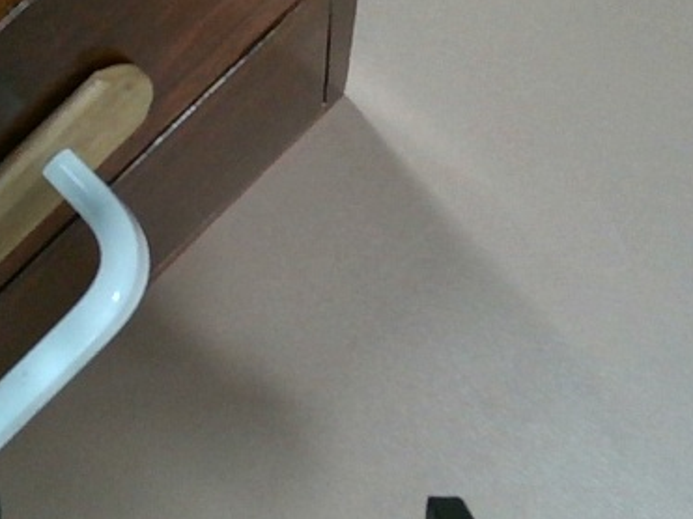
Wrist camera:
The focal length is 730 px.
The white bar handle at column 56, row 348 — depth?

approximately 12.5cm

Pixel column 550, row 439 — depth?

approximately 28.6cm

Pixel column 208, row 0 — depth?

approximately 14.3cm

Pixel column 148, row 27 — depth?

approximately 13.1cm

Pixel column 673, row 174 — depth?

approximately 30.2cm

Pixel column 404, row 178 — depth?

approximately 29.7cm

